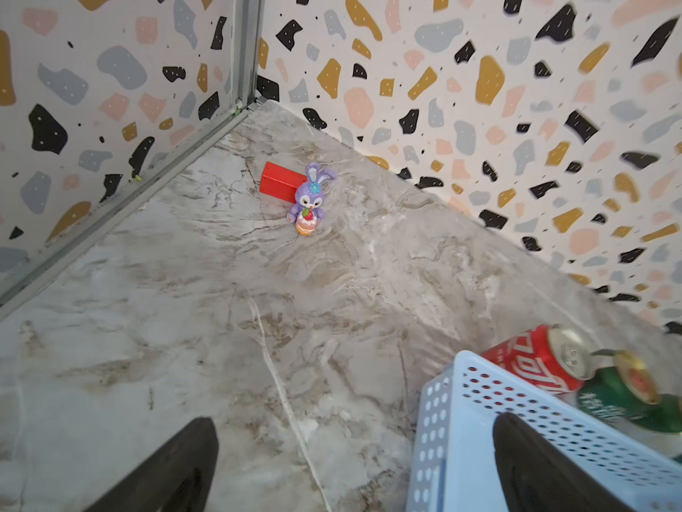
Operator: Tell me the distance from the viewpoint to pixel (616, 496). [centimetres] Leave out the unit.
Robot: 32.1
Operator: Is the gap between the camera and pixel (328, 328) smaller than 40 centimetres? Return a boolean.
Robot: True
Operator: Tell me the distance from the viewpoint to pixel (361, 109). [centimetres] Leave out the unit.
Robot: 48.6
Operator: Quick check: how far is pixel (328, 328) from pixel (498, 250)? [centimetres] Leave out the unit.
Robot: 36.9
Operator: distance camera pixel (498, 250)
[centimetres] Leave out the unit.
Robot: 51.2
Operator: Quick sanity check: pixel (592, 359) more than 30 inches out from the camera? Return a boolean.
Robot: False
